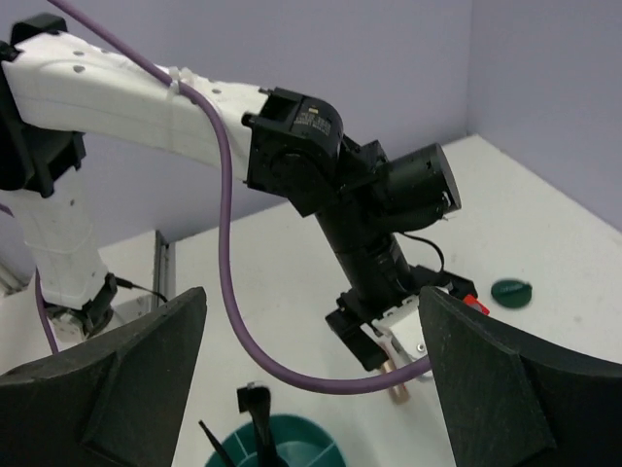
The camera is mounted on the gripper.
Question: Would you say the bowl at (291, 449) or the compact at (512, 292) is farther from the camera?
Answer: the compact

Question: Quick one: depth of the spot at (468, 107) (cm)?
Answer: The depth is 85.4 centimetres.

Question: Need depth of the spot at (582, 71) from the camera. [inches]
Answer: Roughly 21.8 inches.

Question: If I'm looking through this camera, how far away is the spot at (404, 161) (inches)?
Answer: That's 11.7 inches.

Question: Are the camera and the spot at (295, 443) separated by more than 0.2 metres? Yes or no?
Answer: yes

